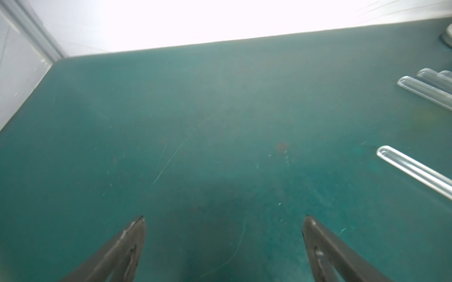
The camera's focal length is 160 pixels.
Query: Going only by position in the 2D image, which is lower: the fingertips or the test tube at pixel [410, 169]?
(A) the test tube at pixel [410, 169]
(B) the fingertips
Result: (B)
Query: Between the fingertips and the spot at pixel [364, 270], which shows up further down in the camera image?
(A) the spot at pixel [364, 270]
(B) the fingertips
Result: (A)
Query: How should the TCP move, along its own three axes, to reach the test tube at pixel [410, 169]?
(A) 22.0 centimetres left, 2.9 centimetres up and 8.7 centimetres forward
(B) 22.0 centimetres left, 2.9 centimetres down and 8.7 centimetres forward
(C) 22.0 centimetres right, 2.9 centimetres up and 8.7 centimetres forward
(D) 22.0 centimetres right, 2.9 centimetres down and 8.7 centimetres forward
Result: (D)
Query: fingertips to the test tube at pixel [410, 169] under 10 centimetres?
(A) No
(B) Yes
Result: (A)
